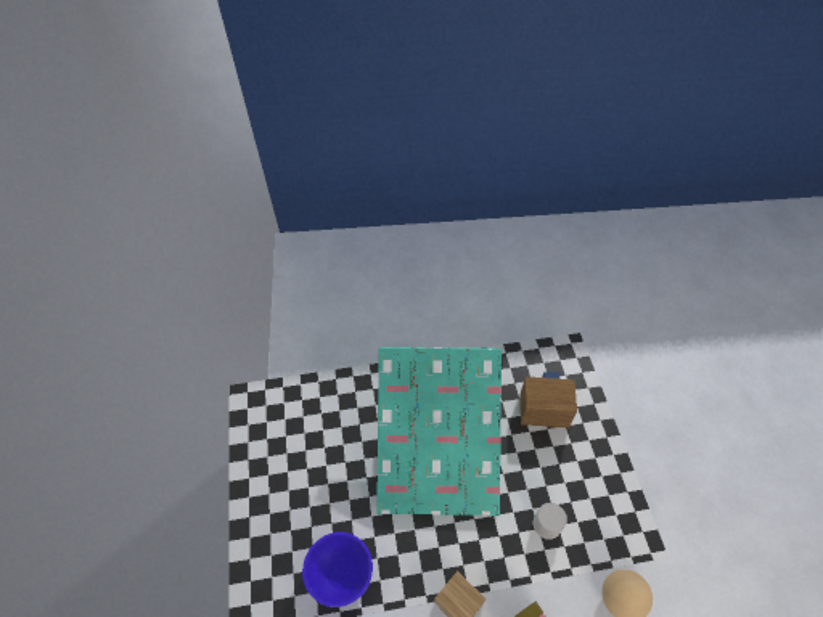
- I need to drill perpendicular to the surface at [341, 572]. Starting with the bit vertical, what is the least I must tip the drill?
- 0 deg.
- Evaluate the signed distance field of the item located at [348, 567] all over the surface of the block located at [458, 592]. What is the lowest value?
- 0.08 m.
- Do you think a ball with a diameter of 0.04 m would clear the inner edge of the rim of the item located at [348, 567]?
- Yes.
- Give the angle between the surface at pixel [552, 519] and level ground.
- 1 deg.
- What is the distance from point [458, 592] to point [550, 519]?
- 0.14 m.
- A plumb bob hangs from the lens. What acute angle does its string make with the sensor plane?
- 55 deg.
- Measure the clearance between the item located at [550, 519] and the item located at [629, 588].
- 0.07 m.
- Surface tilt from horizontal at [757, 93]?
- 90 deg.
